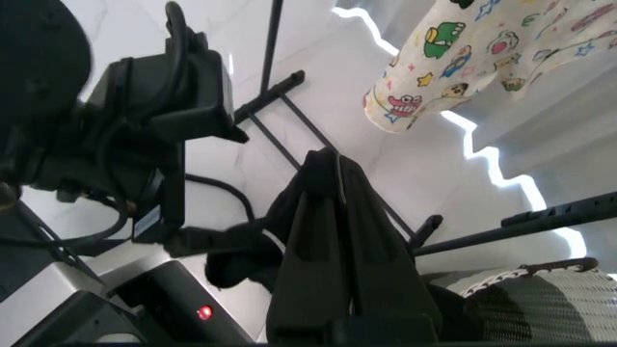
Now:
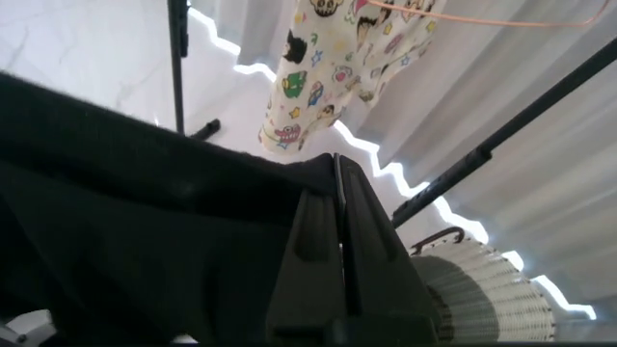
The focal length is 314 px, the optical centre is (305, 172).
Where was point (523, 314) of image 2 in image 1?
out of view
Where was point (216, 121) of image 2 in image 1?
[301, 73]
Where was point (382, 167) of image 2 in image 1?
[475, 150]
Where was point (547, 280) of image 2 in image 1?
out of view
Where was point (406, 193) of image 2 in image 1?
[498, 185]
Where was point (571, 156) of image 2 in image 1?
out of view
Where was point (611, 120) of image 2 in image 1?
out of view
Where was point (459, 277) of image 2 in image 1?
[557, 301]
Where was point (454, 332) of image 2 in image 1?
out of view
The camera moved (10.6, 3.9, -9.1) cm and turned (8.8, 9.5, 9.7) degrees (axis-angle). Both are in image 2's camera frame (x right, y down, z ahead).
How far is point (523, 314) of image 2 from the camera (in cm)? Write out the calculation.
In image 1: out of view, so can't triangulate
Depth ≈ 80.6 cm
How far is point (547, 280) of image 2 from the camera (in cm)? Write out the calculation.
In image 1: out of view, so can't triangulate
Depth ≈ 130.5 cm
